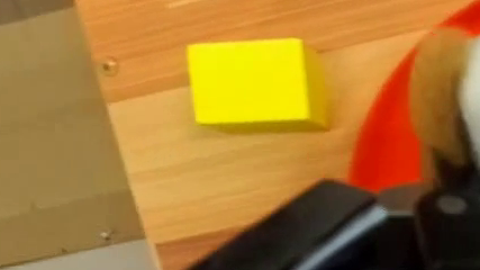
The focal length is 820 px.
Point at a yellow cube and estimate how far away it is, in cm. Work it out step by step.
Location: (257, 80)
Opposite edges: (255, 40), (260, 131)
Apparent size = √((260 − 255)² + (131 − 40)²) = 91 px
Physical size ≈ 3.2 cm
Depth = focal length × physical size ÷ apparent size = 820 × 3.2 ÷ 91 = 28.8 cm
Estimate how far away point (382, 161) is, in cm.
30.7
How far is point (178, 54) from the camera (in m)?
0.324
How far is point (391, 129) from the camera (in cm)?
30.5
